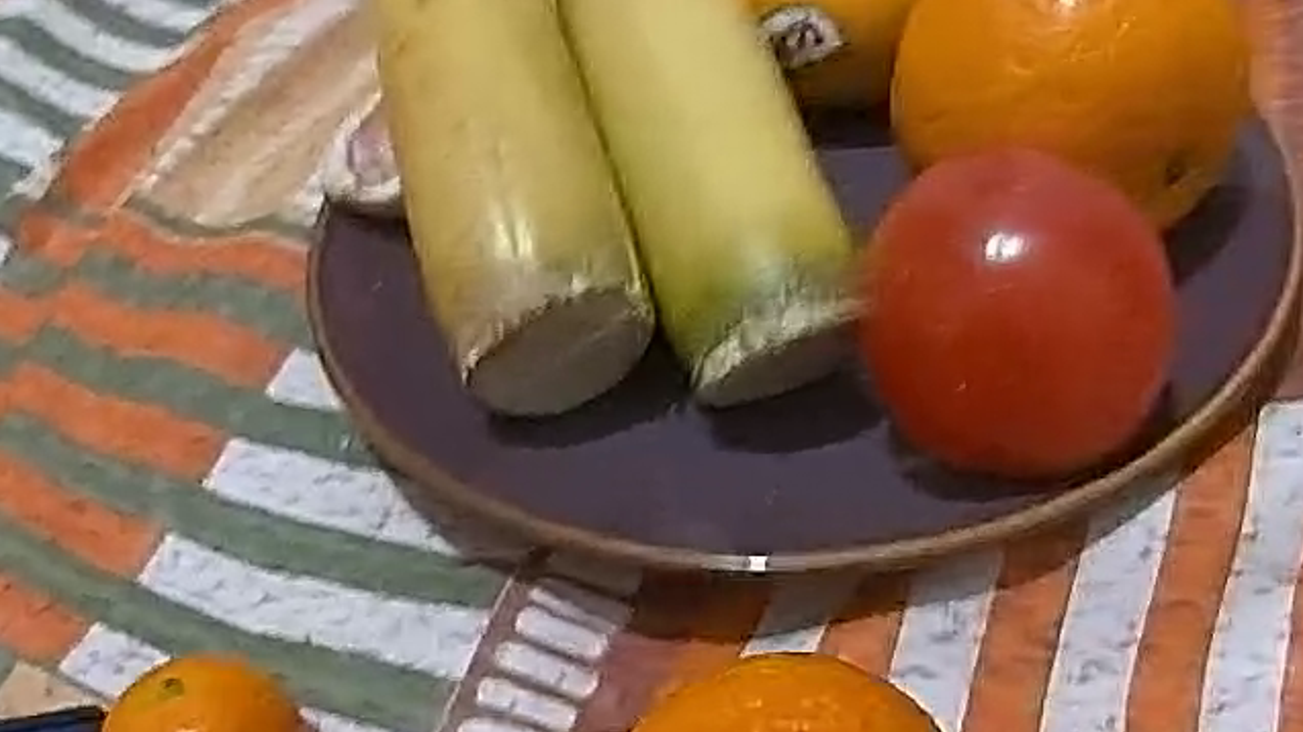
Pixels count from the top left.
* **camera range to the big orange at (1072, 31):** 19 centimeters
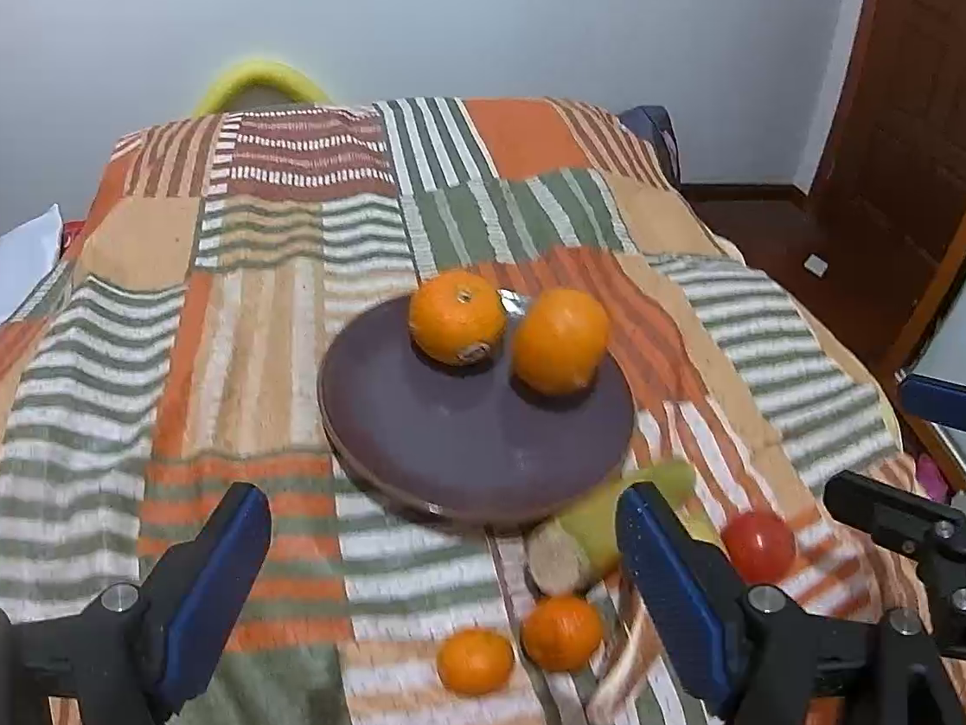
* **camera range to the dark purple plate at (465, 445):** 30 centimeters
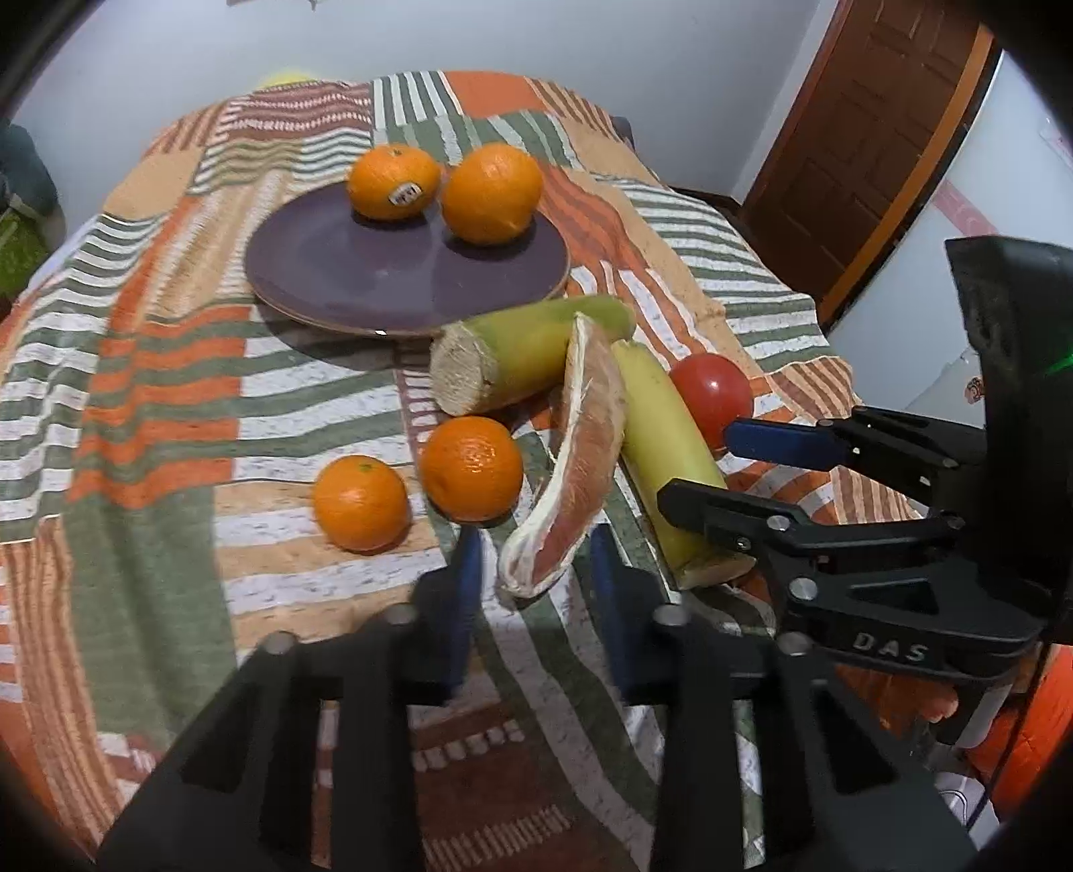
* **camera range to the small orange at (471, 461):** 13 centimeters
